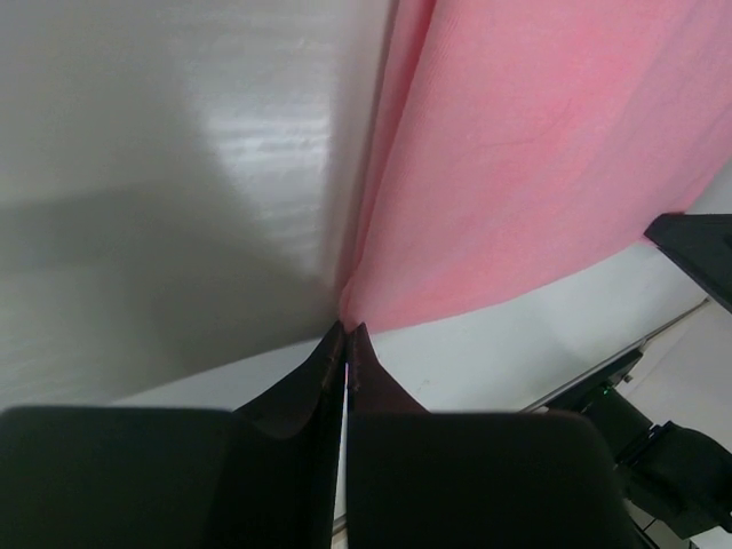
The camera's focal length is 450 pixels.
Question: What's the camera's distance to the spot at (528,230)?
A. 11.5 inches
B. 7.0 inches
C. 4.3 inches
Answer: B. 7.0 inches

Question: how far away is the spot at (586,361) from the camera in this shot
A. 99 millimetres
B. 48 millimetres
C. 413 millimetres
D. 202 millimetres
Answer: C. 413 millimetres

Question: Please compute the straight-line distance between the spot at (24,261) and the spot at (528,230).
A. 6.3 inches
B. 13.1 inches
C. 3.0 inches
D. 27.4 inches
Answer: A. 6.3 inches

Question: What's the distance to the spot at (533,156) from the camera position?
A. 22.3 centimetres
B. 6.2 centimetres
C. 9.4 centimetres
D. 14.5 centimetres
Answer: D. 14.5 centimetres

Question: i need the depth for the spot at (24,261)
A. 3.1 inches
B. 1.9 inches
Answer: A. 3.1 inches

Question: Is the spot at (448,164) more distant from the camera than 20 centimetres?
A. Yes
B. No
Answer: B. No

